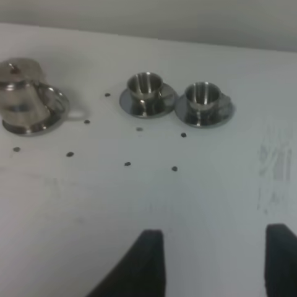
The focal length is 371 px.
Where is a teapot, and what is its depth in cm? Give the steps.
Pixel: (21, 95)
Endpoints: (34, 60), (34, 133)
Size in pixels = 133 − 60 = 73 px
True size ≈ 10.7 cm
Depth = focal length × true size ÷ size in pixels = 371 × 10.7 ÷ 73 = 54.4 cm
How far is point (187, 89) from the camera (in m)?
0.593
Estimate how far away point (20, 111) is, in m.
0.545
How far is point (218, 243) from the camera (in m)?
0.440
